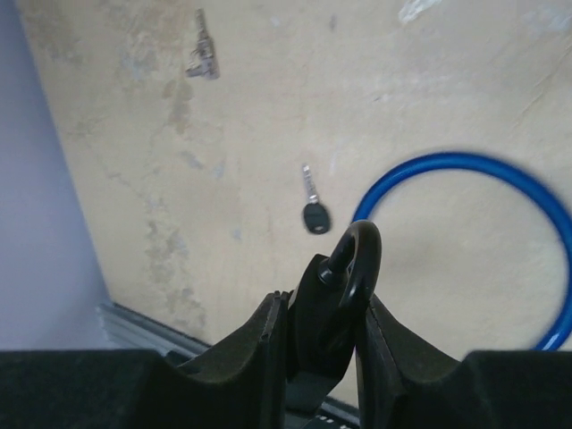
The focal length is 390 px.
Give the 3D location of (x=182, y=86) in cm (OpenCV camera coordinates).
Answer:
(-10.1, -12.8, 40.0)

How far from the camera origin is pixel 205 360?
0.285 feet

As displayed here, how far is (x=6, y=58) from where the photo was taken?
562 mm

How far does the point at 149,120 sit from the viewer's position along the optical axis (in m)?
0.45

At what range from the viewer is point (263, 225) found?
396 mm

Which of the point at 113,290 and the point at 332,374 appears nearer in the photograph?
the point at 332,374

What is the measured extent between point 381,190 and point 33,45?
0.53 meters

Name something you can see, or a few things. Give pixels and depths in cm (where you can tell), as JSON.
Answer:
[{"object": "key", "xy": [311, 212], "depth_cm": 34.5}, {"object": "padlock", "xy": [341, 284]}, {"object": "cable", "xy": [466, 161]}]

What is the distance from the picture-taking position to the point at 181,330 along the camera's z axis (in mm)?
581

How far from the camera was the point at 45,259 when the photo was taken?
2.100 ft

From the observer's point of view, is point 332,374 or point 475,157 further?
point 475,157

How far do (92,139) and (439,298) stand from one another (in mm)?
481

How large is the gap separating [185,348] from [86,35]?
425 mm

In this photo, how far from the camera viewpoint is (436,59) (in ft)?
0.79

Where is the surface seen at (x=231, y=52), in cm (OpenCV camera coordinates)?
(-4.6, -14.1, 34.5)

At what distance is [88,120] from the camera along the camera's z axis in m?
0.54

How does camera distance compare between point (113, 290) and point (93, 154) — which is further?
point (113, 290)

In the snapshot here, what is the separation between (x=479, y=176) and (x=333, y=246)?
0.14 metres
